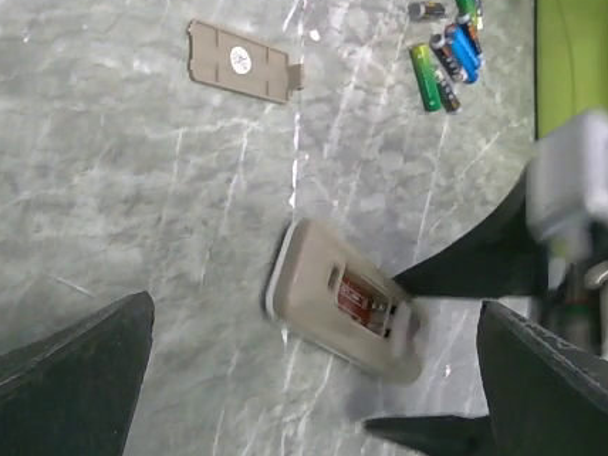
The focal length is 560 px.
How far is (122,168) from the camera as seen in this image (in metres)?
0.198

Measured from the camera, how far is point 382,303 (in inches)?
11.58

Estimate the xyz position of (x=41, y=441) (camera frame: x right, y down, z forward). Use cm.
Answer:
(-4.4, 3.6, 9.5)

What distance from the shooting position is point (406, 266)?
1.131 feet

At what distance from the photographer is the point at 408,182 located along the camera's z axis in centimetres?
34.7

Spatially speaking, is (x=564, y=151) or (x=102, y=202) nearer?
(x=564, y=151)

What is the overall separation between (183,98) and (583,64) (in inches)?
16.52

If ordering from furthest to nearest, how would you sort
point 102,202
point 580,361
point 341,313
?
point 341,313 > point 102,202 > point 580,361

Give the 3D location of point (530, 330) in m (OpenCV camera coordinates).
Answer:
(0.048, 0.022, 0.114)

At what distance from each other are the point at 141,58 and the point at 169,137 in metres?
0.029

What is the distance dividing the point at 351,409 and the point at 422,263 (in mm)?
89

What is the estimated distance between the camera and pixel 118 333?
0.127 m

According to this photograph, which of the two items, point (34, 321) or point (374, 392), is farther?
point (374, 392)

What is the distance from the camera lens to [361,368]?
30.6cm

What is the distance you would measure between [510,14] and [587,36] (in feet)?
0.240

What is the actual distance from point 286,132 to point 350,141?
5.1 cm

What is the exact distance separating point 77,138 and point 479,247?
18.4 centimetres

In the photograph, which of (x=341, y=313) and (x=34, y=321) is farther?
(x=341, y=313)

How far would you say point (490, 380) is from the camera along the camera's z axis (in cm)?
13.1

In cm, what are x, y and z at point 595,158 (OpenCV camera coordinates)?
(8.6, -2.1, 16.0)

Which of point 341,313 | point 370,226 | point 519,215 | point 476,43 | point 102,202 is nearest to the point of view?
point 102,202

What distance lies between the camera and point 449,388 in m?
0.389

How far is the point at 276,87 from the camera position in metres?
0.255
